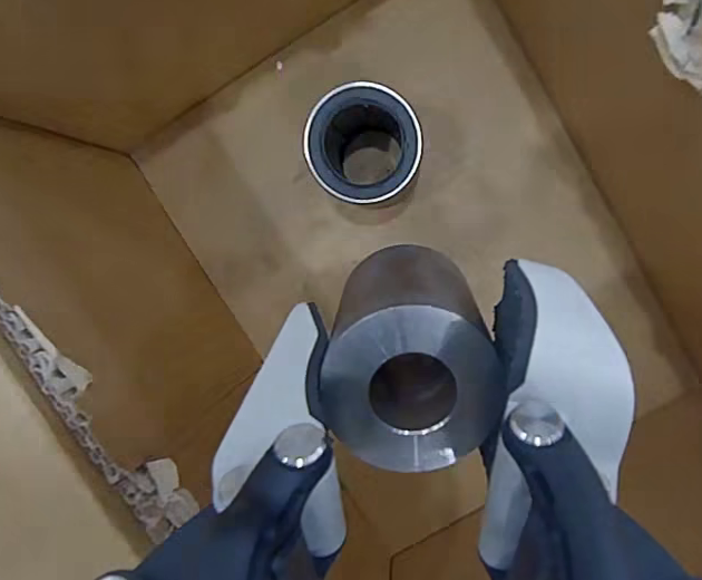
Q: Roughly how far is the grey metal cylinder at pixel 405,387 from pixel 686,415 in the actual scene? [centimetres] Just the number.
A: 24.1
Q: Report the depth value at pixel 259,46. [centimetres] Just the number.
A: 27.9
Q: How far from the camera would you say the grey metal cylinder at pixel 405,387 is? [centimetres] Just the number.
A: 10.3
